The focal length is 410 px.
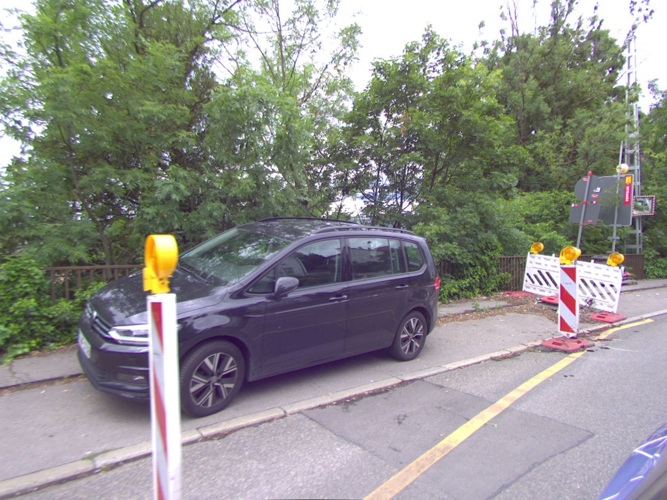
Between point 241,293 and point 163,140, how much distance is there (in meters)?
2.99

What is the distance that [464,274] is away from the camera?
1016 centimetres

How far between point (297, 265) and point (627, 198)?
13.1 meters

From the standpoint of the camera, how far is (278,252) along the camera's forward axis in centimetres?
404

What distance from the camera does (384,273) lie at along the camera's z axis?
16.6ft

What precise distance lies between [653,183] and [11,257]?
22.2 m

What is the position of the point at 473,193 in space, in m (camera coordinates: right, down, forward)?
(3.31, -1.29, 9.93)

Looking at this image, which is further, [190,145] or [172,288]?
[190,145]

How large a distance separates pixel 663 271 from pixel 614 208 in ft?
15.2

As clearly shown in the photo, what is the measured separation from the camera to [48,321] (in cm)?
473

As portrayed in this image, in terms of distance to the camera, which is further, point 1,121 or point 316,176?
point 316,176

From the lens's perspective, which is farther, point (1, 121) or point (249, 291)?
point (1, 121)

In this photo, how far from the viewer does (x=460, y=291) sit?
958 centimetres

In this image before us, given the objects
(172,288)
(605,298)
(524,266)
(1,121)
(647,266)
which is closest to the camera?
(172,288)

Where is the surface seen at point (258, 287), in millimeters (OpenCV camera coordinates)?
(-700, 336, 3812)

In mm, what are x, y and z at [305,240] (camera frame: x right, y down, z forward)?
(-281, -90, 4183)

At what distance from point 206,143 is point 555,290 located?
8597 mm

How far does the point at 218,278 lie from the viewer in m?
3.81

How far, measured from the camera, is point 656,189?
16.5 meters

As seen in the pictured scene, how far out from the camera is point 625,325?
8.35m

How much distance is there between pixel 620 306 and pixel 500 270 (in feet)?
8.90

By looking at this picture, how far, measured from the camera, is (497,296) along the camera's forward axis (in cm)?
993

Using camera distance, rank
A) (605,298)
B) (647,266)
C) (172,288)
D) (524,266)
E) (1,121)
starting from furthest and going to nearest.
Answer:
(647,266)
(524,266)
(605,298)
(1,121)
(172,288)
